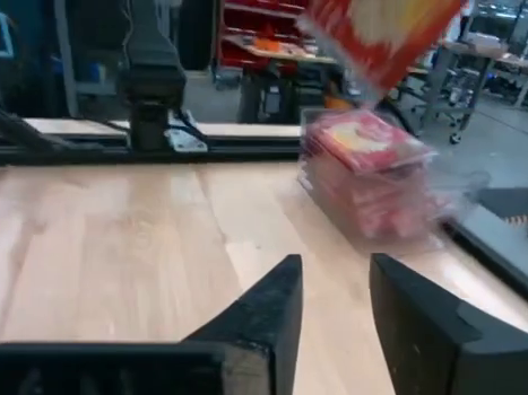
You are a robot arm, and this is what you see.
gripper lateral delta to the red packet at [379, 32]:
right by 0.055 m
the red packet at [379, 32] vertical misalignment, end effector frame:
up by 0.084 m
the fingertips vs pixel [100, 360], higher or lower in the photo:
higher
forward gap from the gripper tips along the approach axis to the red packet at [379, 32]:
0.240 m
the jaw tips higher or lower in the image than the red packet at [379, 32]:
lower
